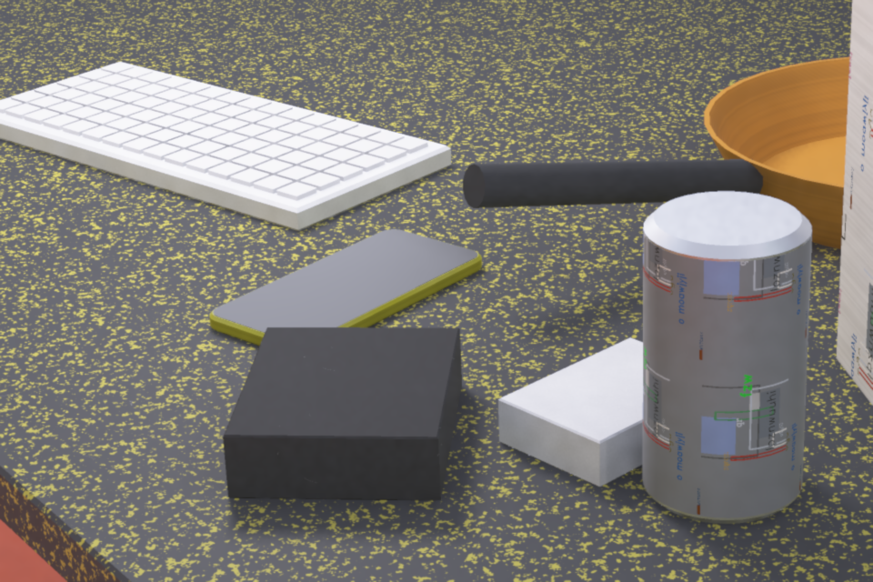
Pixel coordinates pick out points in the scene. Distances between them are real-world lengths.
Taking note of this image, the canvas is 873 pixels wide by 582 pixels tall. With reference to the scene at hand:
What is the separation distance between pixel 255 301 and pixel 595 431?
24.0 centimetres

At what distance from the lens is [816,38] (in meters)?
1.438

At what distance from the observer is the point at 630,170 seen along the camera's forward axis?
1.043 m

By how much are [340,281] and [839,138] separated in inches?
14.04

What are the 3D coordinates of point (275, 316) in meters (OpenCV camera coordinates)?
(-0.080, 0.013, 1.012)

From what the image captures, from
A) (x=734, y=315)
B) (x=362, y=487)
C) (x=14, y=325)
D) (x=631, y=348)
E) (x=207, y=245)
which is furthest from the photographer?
(x=207, y=245)

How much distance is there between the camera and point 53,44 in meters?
1.497

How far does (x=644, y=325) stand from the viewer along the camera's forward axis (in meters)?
0.820

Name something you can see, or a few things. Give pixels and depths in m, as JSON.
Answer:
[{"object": "keyboard", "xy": [217, 144], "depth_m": 1.227}, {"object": "box", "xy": [346, 415], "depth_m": 0.862}]

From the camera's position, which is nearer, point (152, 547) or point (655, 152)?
point (152, 547)

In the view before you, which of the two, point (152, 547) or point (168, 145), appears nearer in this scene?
point (152, 547)

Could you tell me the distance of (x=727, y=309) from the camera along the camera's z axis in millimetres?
784

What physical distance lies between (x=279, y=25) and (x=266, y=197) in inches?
15.66

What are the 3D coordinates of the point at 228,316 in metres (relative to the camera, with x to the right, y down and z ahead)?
(-0.103, 0.013, 1.014)

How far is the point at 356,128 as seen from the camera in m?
1.244

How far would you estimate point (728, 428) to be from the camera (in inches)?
31.67

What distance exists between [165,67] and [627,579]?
0.744m

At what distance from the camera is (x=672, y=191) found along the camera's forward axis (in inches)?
41.59
